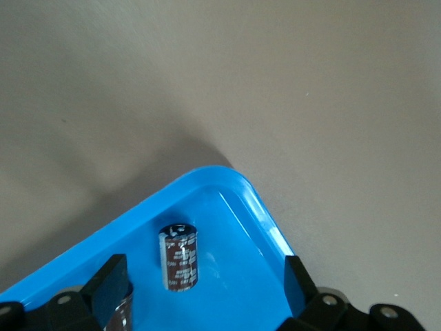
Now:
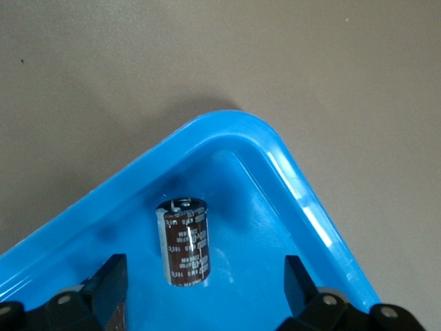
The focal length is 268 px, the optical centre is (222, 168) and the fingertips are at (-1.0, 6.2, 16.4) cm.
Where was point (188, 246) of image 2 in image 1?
[182, 261]
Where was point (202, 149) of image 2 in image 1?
[195, 192]
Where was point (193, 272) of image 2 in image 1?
[185, 281]
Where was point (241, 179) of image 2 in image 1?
[224, 211]
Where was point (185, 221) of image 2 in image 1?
[180, 244]
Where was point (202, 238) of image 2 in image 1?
[193, 255]
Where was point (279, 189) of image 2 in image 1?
[251, 221]
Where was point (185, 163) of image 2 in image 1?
[181, 201]
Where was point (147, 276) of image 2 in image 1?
[149, 283]
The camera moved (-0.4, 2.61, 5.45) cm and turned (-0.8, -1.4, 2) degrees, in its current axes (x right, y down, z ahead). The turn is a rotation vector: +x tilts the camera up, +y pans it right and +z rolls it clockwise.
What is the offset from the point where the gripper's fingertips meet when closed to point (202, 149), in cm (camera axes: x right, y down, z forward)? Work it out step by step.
Same point in image 1: (195, 192)
Lens distortion: small
With the camera's turn undone = (195, 192) rotated by (0.8, 1.4, -2) degrees = (202, 189)
Parallax in y = 189 − 149 = 40 px
Pixels from centre = 189 − 168 = 21 px
Depth = (focal length × move down − pixels from centre × move ahead) ÷ parallax = (268 × 2.61 − 21 × 5.45) ÷ 40 = (699.48 − 114.45) ÷ 40 = 585.03 ÷ 40 = 14.6 cm
Right of the camera = (x − centre x) × depth ÷ focal length = (202 − 222) × 14.6 ÷ 268 = -1.1 cm
Down from the camera = (y − centre y) × depth ÷ focal length = (149 − 168) × 14.6 ÷ 268 = -1.0 cm
From the fingertips = (right, down, depth) − fingertips = (-1.1, -1.0, 14.6) − (-1.0, 6.2, 16.4) = (-0.1, -7.2, -1.8) cm
Between the fingers? no
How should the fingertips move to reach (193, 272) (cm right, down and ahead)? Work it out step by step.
Same point in image 1: (185, 281)
Lens distortion: small
With the camera's turn undone = (185, 281) rotated by (0.8, 1.4, -2) degrees = (196, 277)
Parallax in y = 277 − 272 = 5 px, too small to triangulate
Depth ≈ 15.6 cm
Right of the camera = (x − centre x) × depth ÷ focal length = (193 − 222) × 15.6 ÷ 268 = -1.7 cm
Down from the camera = (y − centre y) × depth ÷ focal length = (272 − 168) × 15.6 ÷ 268 = 6.1 cm
From the fingertips = (right, down, depth) − fingertips = (-1.7, 6.1, 15.6) − (-1.0, 6.2, 16.4) = (-0.7, -0.1, -0.8) cm
Between the fingers? yes
